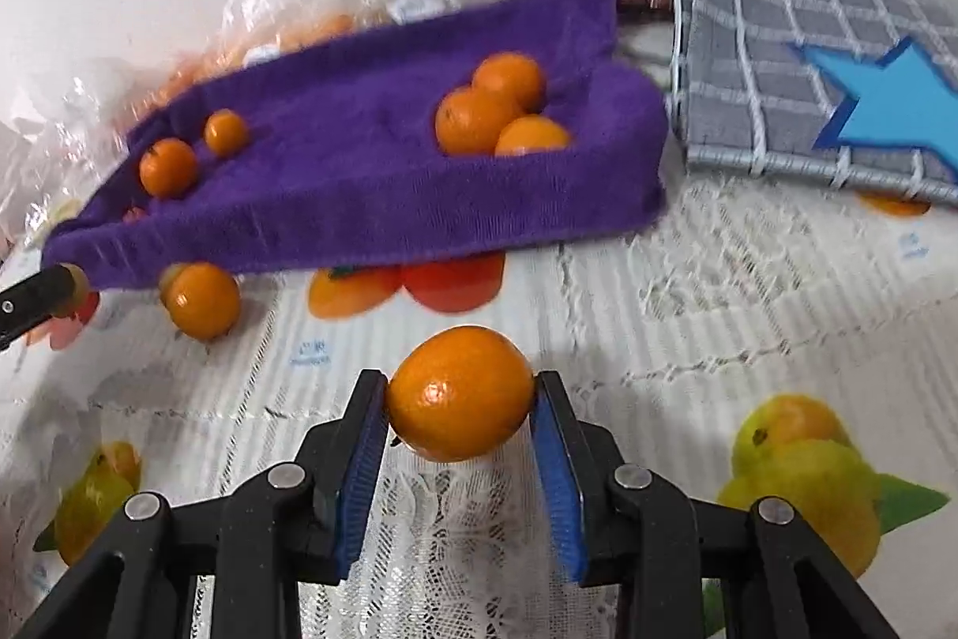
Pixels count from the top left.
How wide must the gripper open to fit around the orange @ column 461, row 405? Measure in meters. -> Approx. 0.034m.
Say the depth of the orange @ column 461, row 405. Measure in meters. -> Approx. 0.101m.
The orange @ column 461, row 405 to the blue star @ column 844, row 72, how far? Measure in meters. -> Approx. 0.262m.
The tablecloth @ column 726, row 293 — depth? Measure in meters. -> Approx. 0.149m.
